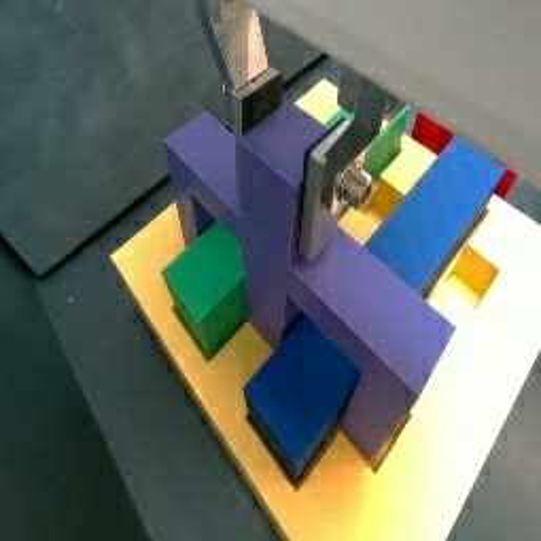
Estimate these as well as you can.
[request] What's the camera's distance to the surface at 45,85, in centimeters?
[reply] 28.1 centimeters
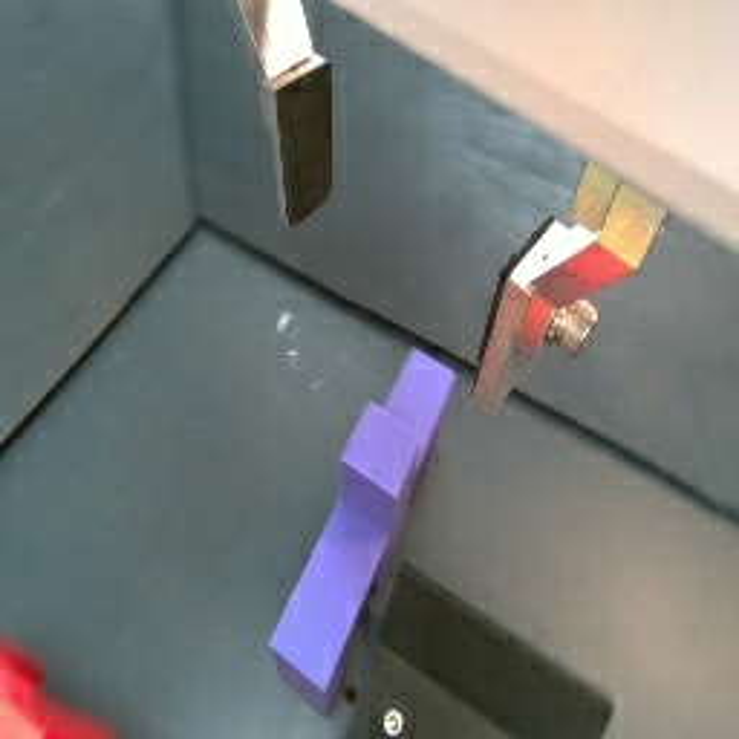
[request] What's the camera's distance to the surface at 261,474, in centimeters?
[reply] 31.9 centimeters
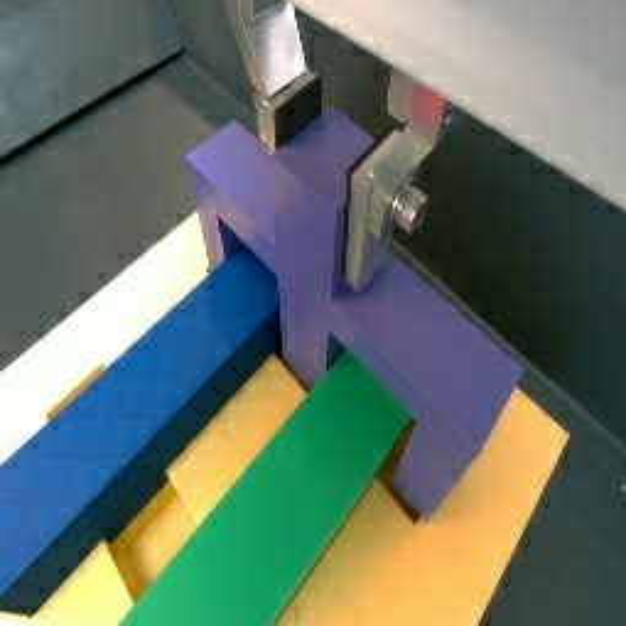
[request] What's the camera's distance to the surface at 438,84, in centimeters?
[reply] 7.3 centimeters
